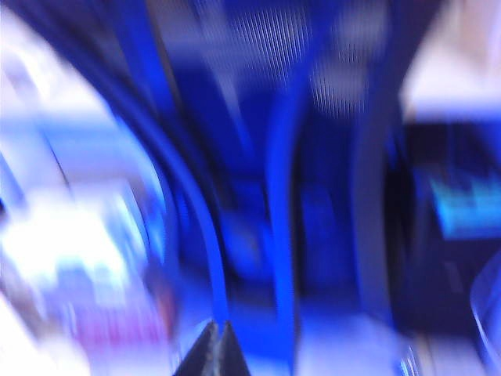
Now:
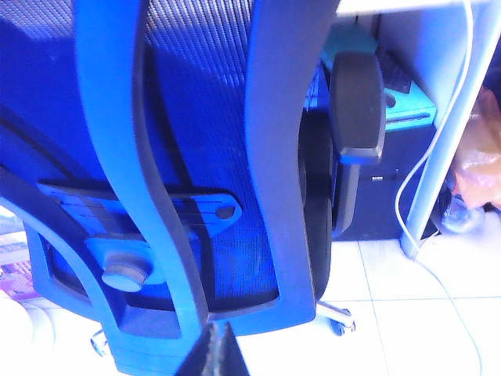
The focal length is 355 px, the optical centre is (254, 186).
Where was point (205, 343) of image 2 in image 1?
on the gripper
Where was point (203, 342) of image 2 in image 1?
on the gripper
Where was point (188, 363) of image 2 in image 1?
on the gripper
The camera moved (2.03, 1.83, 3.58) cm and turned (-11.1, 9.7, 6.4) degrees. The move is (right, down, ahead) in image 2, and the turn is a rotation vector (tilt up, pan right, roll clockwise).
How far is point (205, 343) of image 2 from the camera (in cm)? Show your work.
In image 1: it moves with the camera, so can't triangulate
Estimated depth ≈ 8.6 cm
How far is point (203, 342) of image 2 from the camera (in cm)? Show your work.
In image 1: it moves with the camera, so can't triangulate
Estimated depth ≈ 8.6 cm
